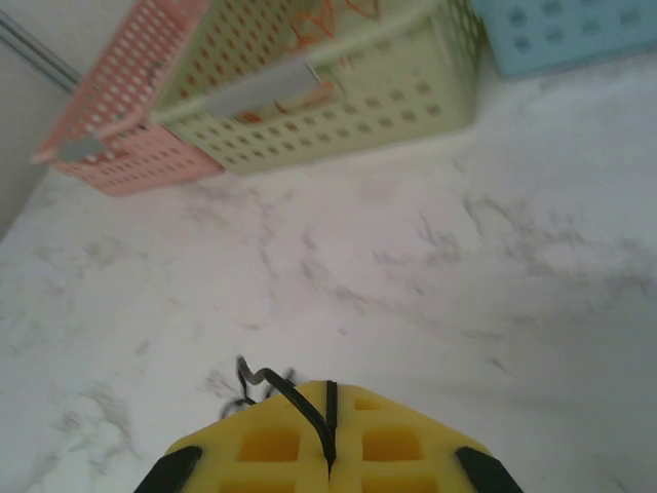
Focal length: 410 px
Tell me the distance between the camera and the spot at x=536, y=53. Answer in a sentence.
Answer: The camera is 0.208 m from the spot at x=536, y=53.
please estimate depth for the spot at x=210, y=329
Tell me briefly.
Answer: Looks like 0.266 m.
What's the depth of the spot at x=484, y=251 in this frame? Tell me briefly.
Answer: About 0.191 m.
What's the depth of the spot at x=390, y=80 in this frame? Tell me briefly.
Answer: Approximately 0.205 m.
Depth check: is the spot at x=23, y=31 in front of the spot at x=285, y=464 from the camera's point of view?
Answer: no
does the spot at x=164, y=216 exceed 0.17 m in distance from the camera
Answer: yes
